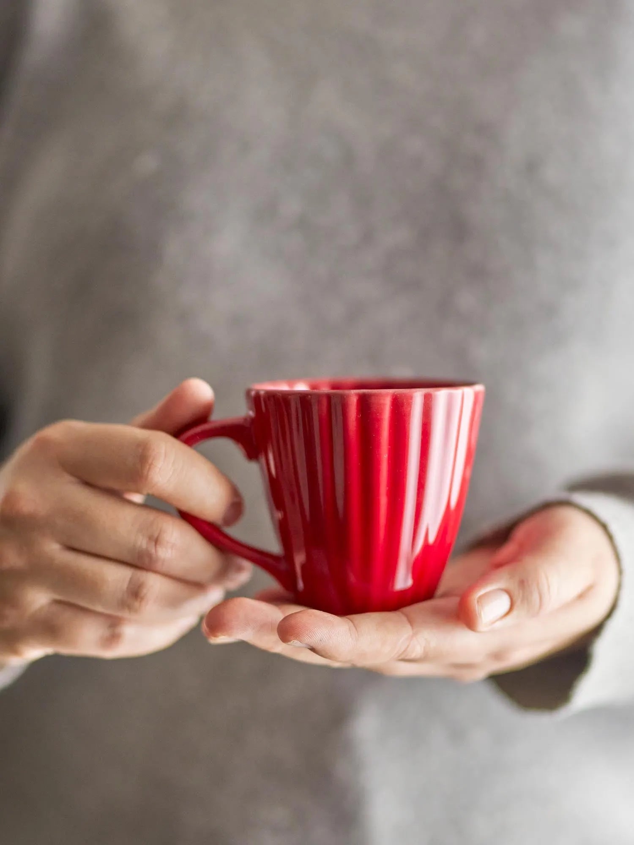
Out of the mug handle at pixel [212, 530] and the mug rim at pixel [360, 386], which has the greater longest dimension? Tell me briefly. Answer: The mug rim, I'd say.
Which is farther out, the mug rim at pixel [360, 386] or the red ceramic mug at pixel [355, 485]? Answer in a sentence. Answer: The mug rim is further.
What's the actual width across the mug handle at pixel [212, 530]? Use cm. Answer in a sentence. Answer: It's about 3.5 centimeters across.
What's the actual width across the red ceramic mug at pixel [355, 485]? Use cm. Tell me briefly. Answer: Close to 8.3 centimeters.
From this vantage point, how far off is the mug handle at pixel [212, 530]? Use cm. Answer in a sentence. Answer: It's 33.2 centimeters away.
